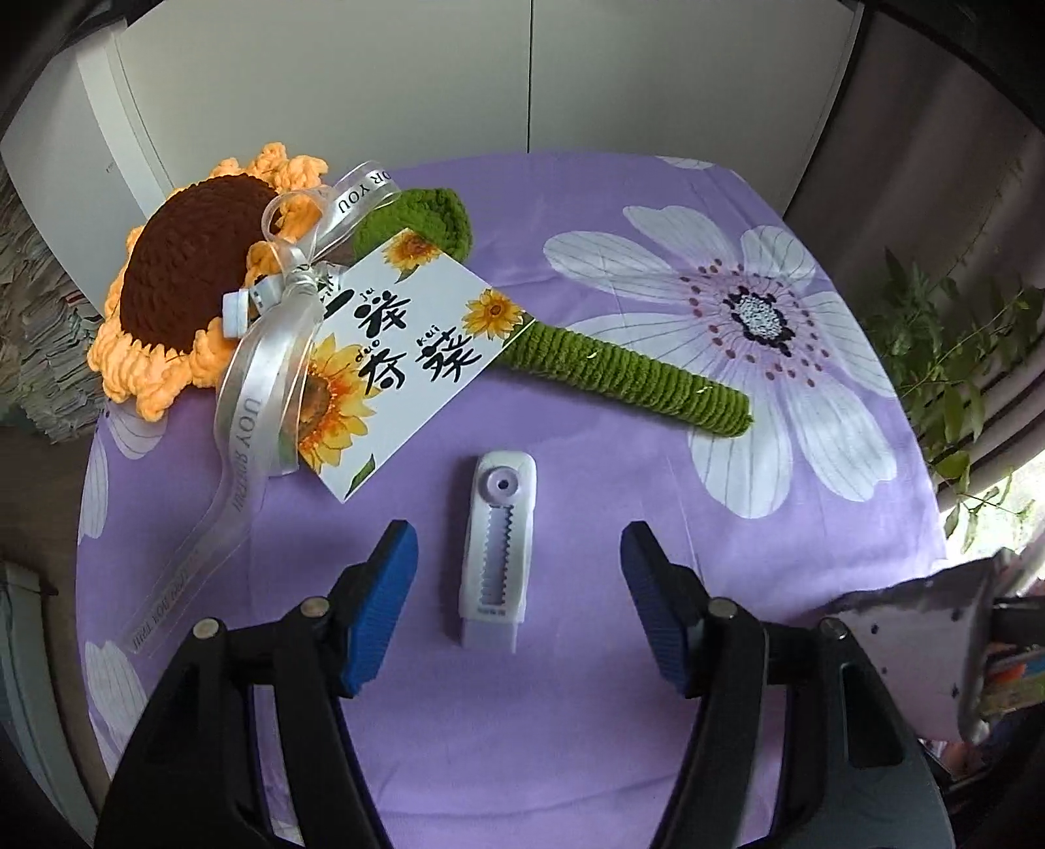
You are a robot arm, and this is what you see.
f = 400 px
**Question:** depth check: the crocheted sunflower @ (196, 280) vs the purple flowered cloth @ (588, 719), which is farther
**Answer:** the crocheted sunflower

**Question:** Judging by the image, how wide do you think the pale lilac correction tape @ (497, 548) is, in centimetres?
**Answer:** 2.4 cm

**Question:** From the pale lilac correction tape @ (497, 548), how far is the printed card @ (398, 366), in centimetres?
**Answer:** 8.3 cm

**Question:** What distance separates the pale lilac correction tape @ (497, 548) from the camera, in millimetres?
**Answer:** 143 mm

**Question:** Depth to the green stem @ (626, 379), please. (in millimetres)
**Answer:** 169 mm

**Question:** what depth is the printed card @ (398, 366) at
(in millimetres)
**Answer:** 159 mm

